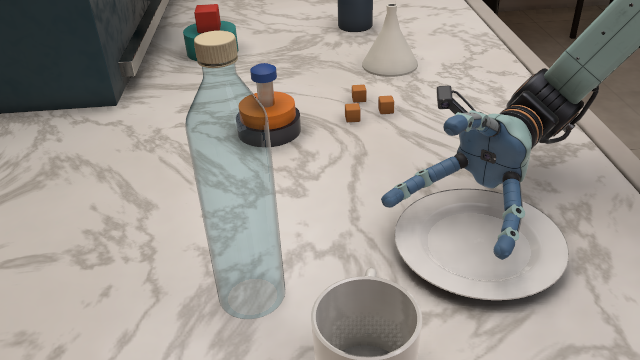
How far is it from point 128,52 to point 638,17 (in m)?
0.862

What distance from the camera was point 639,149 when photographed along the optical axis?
2.603 metres

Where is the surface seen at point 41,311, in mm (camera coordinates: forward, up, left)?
(638, -145, 307)

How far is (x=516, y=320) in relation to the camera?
1.976 feet

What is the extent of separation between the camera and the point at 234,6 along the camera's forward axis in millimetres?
1490

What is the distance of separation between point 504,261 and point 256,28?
892 millimetres

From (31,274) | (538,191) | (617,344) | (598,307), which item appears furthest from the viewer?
(538,191)

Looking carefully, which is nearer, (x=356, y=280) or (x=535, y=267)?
(x=356, y=280)

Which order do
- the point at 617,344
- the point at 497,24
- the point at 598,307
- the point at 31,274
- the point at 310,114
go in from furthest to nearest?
the point at 497,24
the point at 310,114
the point at 31,274
the point at 598,307
the point at 617,344

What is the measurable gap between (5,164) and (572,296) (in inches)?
32.31

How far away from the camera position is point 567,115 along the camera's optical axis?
2.419 feet

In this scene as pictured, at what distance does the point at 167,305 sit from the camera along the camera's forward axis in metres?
0.638

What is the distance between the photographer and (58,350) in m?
0.593

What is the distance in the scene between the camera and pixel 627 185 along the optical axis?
31.05 inches

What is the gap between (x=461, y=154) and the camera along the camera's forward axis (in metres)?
0.703

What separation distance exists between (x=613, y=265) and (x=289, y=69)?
70.4 centimetres

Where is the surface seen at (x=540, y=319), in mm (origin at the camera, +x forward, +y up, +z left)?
(602, -145, -230)

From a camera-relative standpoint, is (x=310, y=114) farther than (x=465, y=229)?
Yes

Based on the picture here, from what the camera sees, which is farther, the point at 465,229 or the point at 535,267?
the point at 465,229

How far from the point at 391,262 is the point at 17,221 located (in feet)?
1.641

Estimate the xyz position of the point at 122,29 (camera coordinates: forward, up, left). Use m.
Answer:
(1.117, 0.291, 0.381)

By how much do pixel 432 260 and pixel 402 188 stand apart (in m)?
0.091

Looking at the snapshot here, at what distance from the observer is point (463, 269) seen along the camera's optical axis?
66.0cm
